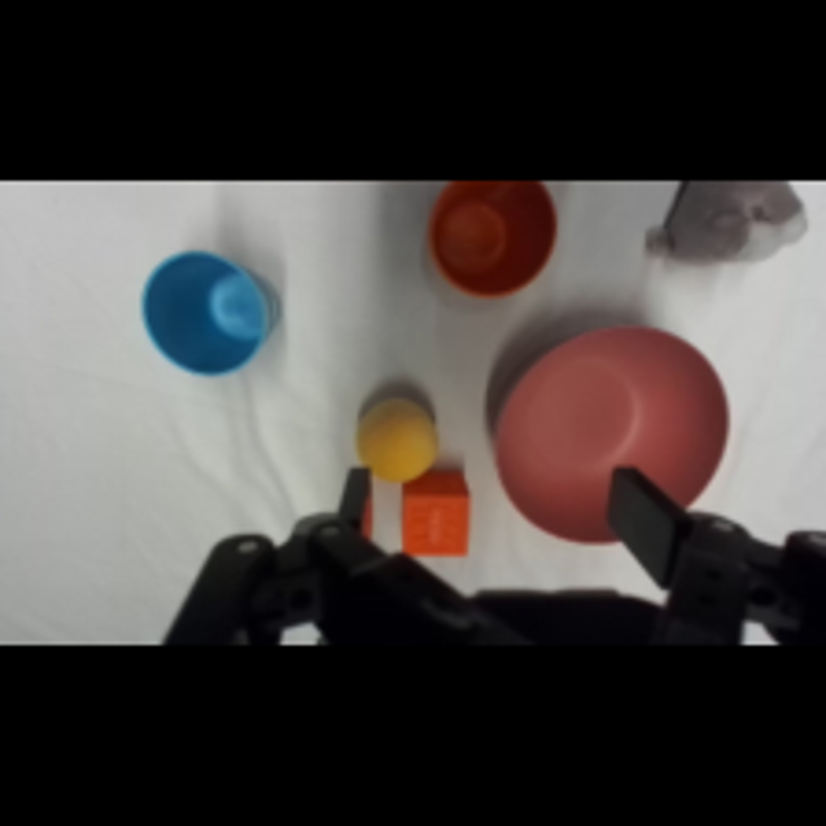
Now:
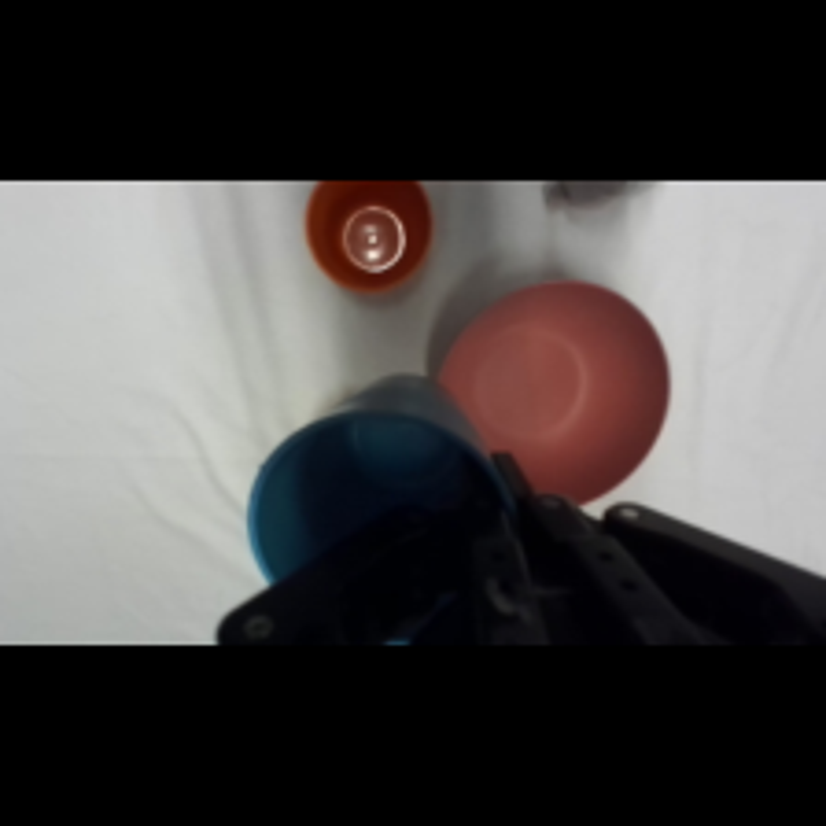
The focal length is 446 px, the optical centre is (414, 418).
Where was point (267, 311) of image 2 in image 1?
[352, 286]
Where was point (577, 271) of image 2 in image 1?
[657, 319]
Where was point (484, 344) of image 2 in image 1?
[553, 368]
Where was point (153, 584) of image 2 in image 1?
[167, 524]
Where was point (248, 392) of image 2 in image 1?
[312, 360]
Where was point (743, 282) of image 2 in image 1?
[804, 366]
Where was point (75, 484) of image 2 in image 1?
[115, 411]
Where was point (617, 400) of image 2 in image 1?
[663, 450]
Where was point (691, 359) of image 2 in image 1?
[737, 427]
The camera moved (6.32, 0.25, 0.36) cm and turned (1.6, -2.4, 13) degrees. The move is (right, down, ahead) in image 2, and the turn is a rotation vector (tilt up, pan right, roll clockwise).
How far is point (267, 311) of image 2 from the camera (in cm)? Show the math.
In image 1: (352, 286)
Lens distortion: small
With the camera's turn undone = (352, 286) rotated by (-1.6, 2.4, -13) degrees = (345, 315)
Shift in x = 345 - 267 = 78 px
Pixels from centre = 345 - 414 = -69 px
Depth = (focal length * move right - pixels from centre * move ahead) / shift = (446 * 6.32 - (-69) * 0.36) / 78 = (2818.72 - (-24.84)) / 78 = 2843.56 / 78 = 36.5 cm
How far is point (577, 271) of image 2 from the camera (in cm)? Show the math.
In image 1: (657, 319)
Lens distortion: small
With the camera's turn undone = (657, 319) rotated by (-1.6, 2.4, -13) degrees = (652, 275)
Shift in x = 652 - 577 = 75 px
Pixels from centre = 652 - 414 = 238 px
Depth = (focal length * move right - pixels from centre * move ahead) / shift = (446 * 6.32 - 238 * 0.36) / 75 = (2818.72 - 85.68) / 75 = 2733.04 / 75 = 36.4 cm
